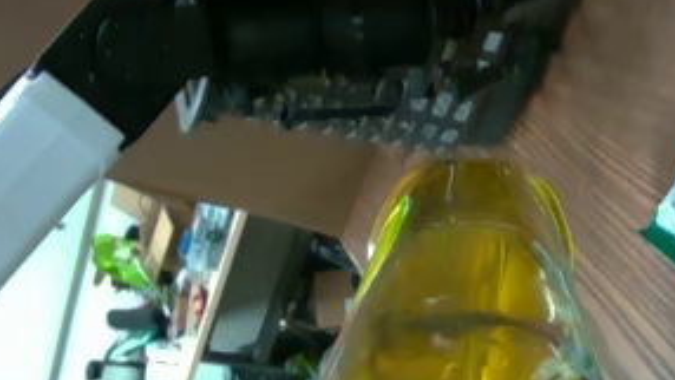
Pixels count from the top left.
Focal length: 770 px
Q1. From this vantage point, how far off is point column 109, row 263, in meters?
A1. Around 2.487 m.

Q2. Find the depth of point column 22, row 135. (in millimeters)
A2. Around 382 mm.

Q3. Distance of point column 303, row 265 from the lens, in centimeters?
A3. Around 258.3 cm.

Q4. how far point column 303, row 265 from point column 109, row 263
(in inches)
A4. Around 23.8 in.

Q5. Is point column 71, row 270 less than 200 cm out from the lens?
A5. No.

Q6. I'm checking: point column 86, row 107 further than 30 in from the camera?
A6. No.

